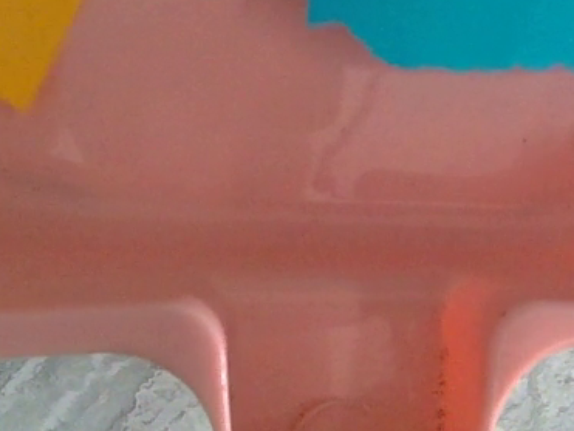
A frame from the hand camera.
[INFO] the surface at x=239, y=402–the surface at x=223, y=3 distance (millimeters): 54
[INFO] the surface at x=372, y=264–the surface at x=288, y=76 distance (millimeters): 34
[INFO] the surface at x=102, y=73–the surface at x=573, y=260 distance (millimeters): 66
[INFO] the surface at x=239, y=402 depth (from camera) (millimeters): 58
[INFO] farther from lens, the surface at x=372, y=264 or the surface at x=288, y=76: surface at x=288, y=76
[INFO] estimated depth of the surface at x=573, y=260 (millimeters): 70
